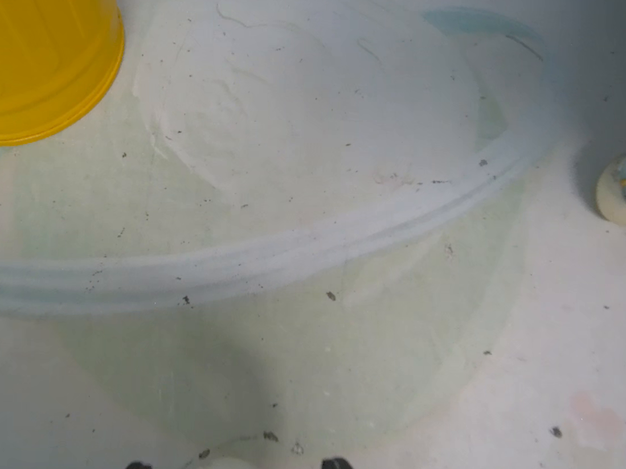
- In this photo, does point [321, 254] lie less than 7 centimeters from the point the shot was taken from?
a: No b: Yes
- a
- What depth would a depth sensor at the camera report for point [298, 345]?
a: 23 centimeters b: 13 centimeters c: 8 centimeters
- b
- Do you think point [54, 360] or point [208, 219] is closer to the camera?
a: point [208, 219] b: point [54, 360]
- b
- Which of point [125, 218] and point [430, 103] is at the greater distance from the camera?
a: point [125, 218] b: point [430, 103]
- b
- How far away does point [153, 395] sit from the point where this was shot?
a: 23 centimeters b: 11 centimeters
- b
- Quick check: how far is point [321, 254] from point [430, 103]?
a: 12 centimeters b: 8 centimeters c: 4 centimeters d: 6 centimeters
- b
